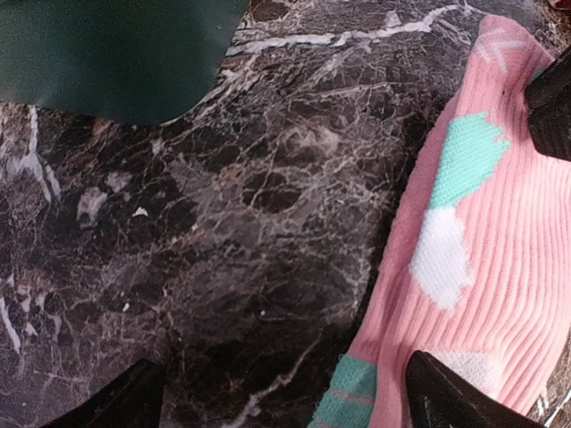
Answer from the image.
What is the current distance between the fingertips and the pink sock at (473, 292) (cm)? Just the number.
7.1
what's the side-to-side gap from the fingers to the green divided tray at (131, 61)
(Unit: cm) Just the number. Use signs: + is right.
-3.7
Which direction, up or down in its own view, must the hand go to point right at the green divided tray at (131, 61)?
up
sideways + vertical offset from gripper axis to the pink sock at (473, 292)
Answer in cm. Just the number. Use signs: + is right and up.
6.5, 2.7
